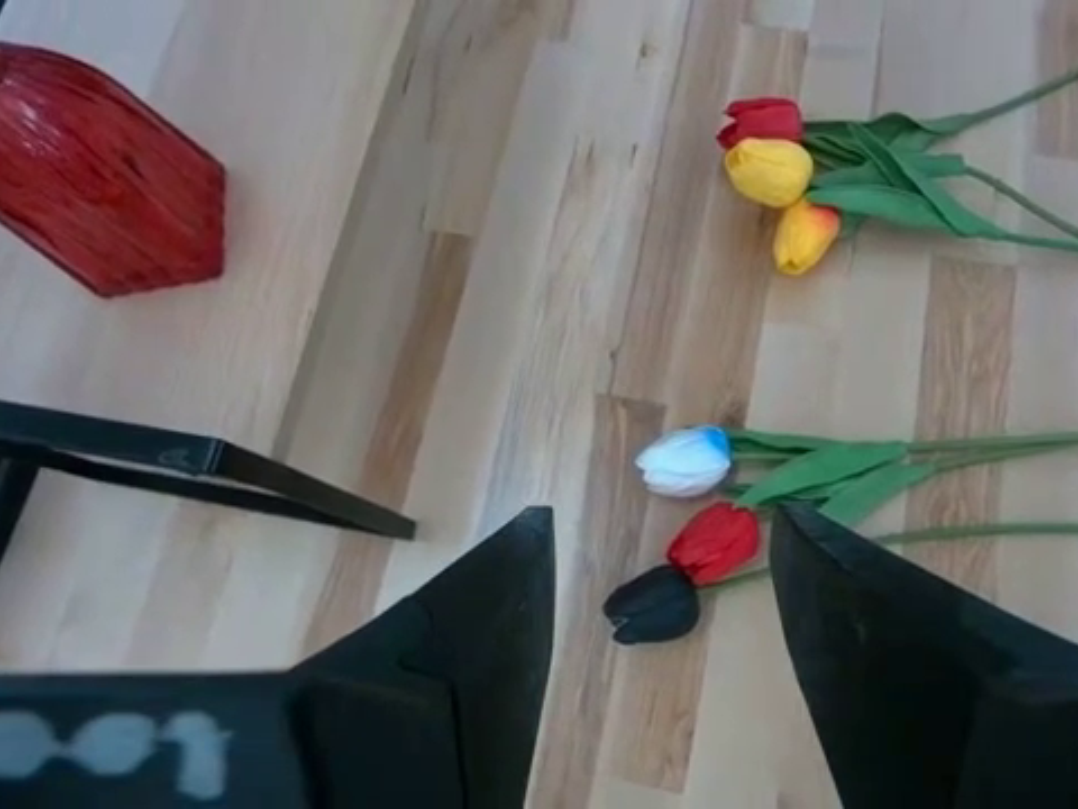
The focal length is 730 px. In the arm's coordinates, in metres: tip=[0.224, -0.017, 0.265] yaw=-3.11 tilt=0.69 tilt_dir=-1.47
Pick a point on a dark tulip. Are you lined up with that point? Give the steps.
Dark tulip: pixel (652, 607)
Where the gripper would land if lowered vertically: (655, 627)
Gap right in the image ≈ -0.002 m
Gap up in the image ≈ 0.009 m
Image right, in the arm's axes = (cos(yaw), sin(yaw)) = (cos(-3.11), sin(-3.11)) = (-1.000, -0.032)
Image up, in the arm's axes = (-sin(yaw), cos(yaw)) = (0.032, -1.000)
Move = gap right × image right + gap up × image up = -0.002 × (-1.000, -0.032) + 0.009 × (0.032, -1.000) = (0.002, -0.009) m
New position = tip + move = (0.224, -0.017) + (0.002, -0.009) = (0.226, -0.026) m
Length of the move = √(0.002² + (-0.009)²) = 0.009 m
Lined up (within 0.02 m)? 0.009 < 0.02, so yes
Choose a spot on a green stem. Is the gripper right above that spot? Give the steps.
Green stem: pixel (1040, 529)
Where the gripper would land if lowered vertically: (655, 627)
Gap right in the image ≈ 0.197 m
Gap up in the image ≈ 0.048 m
Image right, in the arm's axes = (cos(yaw), sin(yaw)) = (cos(-3.11), sin(-3.11)) = (-1.000, -0.032)
Image up, in the arm's axes = (-sin(yaw), cos(yaw)) = (0.032, -1.000)
Move = gap right × image right + gap up × image up = 0.197 × (-1.000, -0.032) + 0.048 × (0.032, -1.000) = (-0.195, -0.054) m
New position = tip + move = (0.224, -0.017) + (-0.195, -0.054) = (0.029, -0.071) m
Length of the move = √((-0.195)² + (-0.054)²) = 0.202 m
Lined up (within 0.02 m)? 0.202 ≥ 0.02, so no
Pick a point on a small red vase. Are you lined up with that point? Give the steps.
Small red vase: pixel (64, 156)
Where the gripper would land if lowered vertically: (655, 627)
Gap right in the image ≈ -0.187 m
Gap up in the image ≈ 0.134 m
Image right, in the arm's axes = (cos(yaw), sin(yaw)) = (cos(-3.11), sin(-3.11)) = (-1.000, -0.032)
Image up, in the arm's axes = (-sin(yaw), cos(yaw)) = (0.032, -1.000)
Move = gap right × image right + gap up × image up = -0.187 × (-1.000, -0.032) + 0.134 × (0.032, -1.000) = (0.191, -0.128) m
New position = tip + move = (0.224, -0.017) + (0.191, -0.128) = (0.415, -0.145) m
Length of the move = √(0.191² + (-0.128)²) = 0.230 m
Lined up (within 0.02 m)? 0.230 ≥ 0.02, so no
